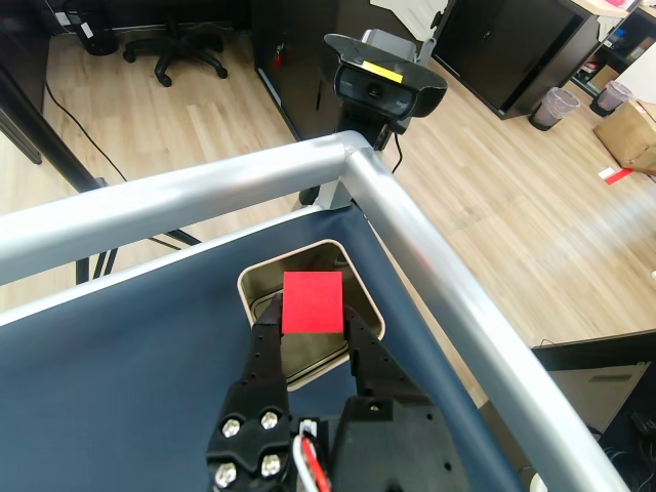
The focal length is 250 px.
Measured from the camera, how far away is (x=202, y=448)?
0.195 metres

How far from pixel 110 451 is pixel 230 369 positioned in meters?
0.097

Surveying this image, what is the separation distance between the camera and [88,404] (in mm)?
191

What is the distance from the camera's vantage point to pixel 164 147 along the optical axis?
131.6 centimetres

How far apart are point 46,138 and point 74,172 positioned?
70mm

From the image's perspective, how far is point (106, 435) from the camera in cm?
18.7

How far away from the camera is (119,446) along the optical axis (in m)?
0.186

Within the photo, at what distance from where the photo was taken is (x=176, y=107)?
147.5cm

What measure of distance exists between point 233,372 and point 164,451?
7.0cm

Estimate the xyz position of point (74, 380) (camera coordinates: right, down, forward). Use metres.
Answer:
(-0.194, 0.106, 0.195)

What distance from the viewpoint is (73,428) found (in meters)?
0.184

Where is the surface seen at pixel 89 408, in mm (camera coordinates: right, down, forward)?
(-177, 125, 190)

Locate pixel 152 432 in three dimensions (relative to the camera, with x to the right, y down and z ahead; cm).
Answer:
(-12.9, 14.3, 19.2)

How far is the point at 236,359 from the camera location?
221 millimetres

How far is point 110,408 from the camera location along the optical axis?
193 mm
